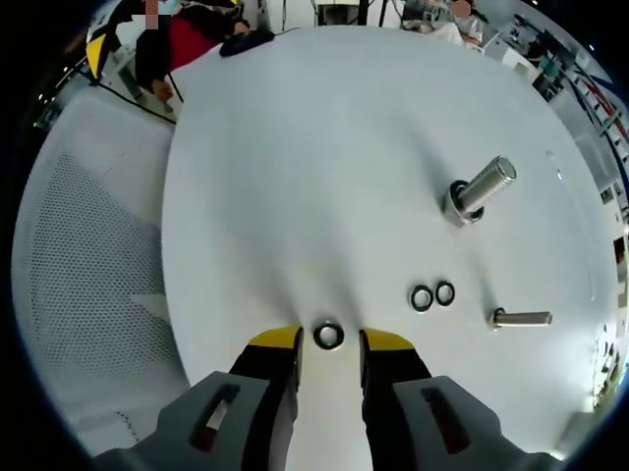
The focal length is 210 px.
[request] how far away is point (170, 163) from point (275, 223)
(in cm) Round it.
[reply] 15 cm
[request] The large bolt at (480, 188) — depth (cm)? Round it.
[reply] 10 cm
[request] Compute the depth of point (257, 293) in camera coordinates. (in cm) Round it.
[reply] 13 cm
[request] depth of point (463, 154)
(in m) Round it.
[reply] 0.16 m
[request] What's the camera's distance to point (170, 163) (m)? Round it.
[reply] 0.17 m
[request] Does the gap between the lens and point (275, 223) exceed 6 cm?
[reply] yes
